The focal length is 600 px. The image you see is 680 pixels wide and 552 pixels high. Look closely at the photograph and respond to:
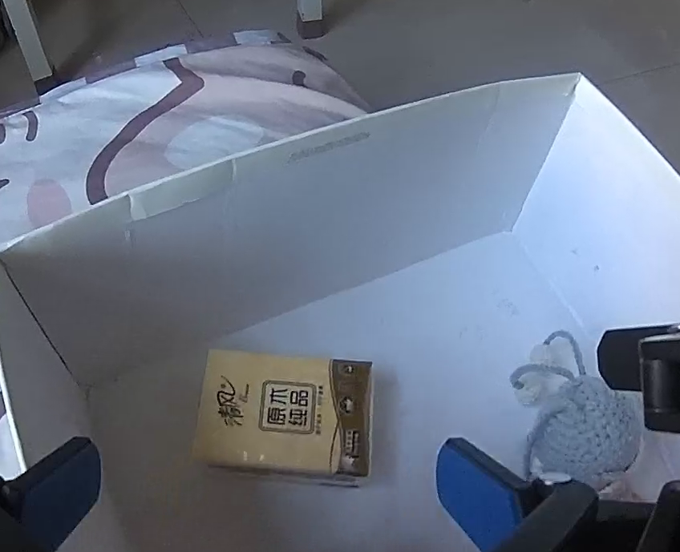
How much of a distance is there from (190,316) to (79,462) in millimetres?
147

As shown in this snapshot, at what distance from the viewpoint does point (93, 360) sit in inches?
9.83

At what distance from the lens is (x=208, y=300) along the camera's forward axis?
0.259m

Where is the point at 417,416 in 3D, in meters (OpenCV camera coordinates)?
(0.038, 0.066, 0.279)

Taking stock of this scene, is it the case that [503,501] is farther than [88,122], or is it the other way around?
[88,122]

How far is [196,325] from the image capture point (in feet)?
0.891

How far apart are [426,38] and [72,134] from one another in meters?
0.511

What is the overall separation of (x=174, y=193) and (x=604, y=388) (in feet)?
0.651

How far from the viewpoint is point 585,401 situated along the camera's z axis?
24.4 cm

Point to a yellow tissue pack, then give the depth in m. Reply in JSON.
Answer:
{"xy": [285, 415], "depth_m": 0.244}

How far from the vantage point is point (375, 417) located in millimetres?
277

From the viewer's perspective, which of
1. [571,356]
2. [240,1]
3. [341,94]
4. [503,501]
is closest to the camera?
[503,501]

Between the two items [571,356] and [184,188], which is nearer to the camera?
[184,188]

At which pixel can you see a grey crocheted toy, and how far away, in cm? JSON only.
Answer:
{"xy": [578, 429], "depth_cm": 23.8}

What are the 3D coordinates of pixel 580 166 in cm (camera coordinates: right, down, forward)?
(12.1, -5.5, 27.9)

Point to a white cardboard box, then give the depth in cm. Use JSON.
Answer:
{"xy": [270, 237], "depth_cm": 24.6}

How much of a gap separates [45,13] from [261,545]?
826mm

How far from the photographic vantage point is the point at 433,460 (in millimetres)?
268

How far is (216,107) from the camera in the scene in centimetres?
38.4

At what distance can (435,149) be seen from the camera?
0.834 ft
